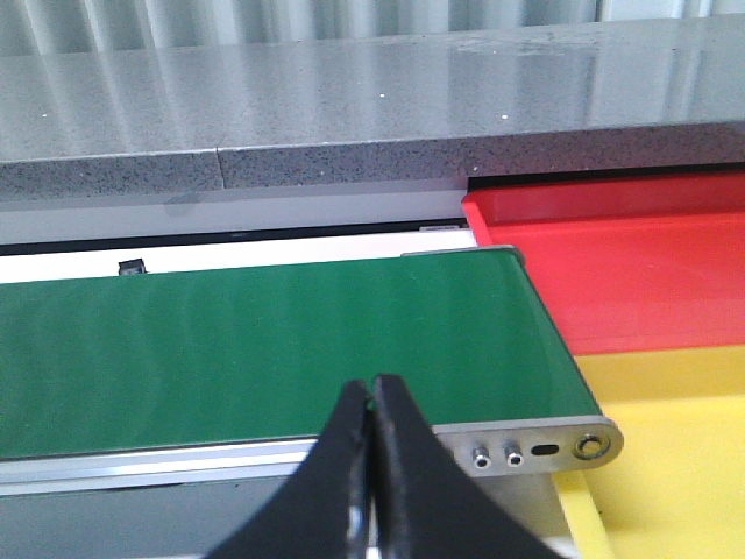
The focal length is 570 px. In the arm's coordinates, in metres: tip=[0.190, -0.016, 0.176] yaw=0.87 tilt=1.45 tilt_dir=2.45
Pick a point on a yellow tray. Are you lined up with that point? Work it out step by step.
Yellow tray: at (668, 500)
Where the gripper would land if it went straight down: below the picture
Offset right in the picture ≈ 0.127 m
Offset up in the picture ≈ 0.108 m
Picture right, in the arm's axes = (cos(yaw), sin(yaw)) = (cos(0.87), sin(0.87)) = (0.645, 0.764)
Picture up, in the arm's axes = (-sin(yaw), cos(yaw)) = (-0.764, 0.645)
Move = offset right · picture right + offset up · picture up = 0.127 · (0.645, 0.764) + 0.108 · (-0.764, 0.645) = (-0.001, 0.167) m
New position = tip + move = (0.190, -0.016) + (-0.001, 0.167) = (0.189, 0.151) m
Length of the move = √((-0.001)² + 0.167²) = 0.167 m
Lined up (within 0.02 m)? 0.167 ≥ 0.02, so no
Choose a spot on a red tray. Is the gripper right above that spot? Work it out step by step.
Red tray: at (634, 259)
Where the gripper would land if it went straight down: below the picture
Offset right in the picture ≈ 0.203 m
Offset up in the picture ≈ 0.343 m
Picture right, in the arm's axes = (cos(yaw), sin(yaw)) = (cos(0.87), sin(0.87)) = (0.645, 0.764)
Picture up, in the arm's axes = (-sin(yaw), cos(yaw)) = (-0.764, 0.645)
Move = offset right · picture right + offset up · picture up = 0.203 · (0.645, 0.764) + 0.343 · (-0.764, 0.645) = (-0.131, 0.376) m
New position = tip + move = (0.190, -0.016) + (-0.131, 0.376) = (0.059, 0.360) m
Length of the move = √((-0.131)² + 0.376²) = 0.398 m
Lined up (within 0.02 m)? 0.398 ≥ 0.02, so no
